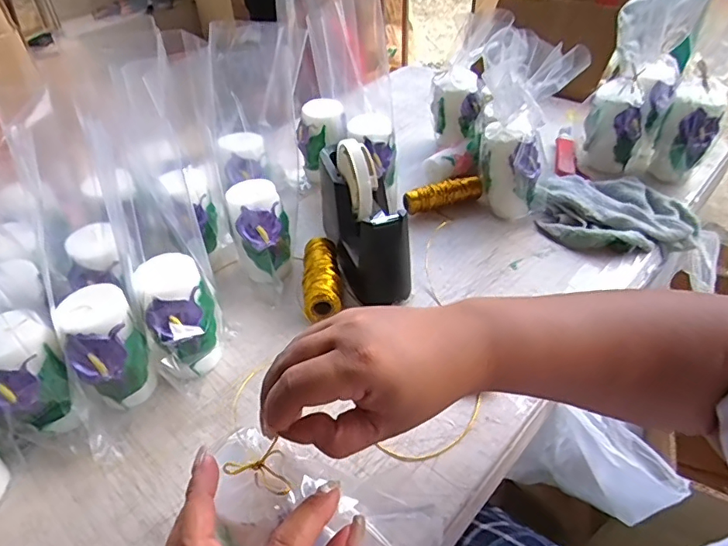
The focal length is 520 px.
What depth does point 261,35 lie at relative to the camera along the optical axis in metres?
0.528

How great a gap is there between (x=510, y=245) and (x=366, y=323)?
1.258ft

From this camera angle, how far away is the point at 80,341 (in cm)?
39.4

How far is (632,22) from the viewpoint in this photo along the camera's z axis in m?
0.628

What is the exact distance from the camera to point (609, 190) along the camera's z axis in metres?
0.630

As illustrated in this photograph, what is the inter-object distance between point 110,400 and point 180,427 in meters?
0.069

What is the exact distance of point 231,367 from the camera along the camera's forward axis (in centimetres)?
48.6

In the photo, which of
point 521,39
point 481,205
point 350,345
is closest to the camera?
point 350,345

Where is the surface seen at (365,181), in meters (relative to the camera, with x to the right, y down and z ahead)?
(0.001, -0.092, 0.520)

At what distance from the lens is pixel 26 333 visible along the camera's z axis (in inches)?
15.13

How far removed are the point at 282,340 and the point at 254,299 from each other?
0.076m

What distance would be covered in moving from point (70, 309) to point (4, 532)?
0.170 m

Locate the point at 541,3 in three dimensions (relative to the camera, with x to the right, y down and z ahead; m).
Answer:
(0.304, -0.463, 0.899)

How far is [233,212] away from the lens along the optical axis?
20.63 inches

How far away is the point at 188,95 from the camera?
1.765 ft

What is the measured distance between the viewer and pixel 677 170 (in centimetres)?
67.4

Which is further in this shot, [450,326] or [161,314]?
[161,314]

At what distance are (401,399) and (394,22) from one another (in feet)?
8.276

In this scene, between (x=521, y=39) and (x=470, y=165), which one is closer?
(x=521, y=39)

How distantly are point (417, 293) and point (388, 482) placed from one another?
210 millimetres

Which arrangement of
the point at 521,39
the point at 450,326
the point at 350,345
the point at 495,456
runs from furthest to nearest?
the point at 521,39 > the point at 495,456 > the point at 450,326 > the point at 350,345

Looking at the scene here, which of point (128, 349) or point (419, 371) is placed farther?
point (128, 349)

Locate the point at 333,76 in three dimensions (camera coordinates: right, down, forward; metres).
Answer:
(-0.038, -0.246, 0.644)
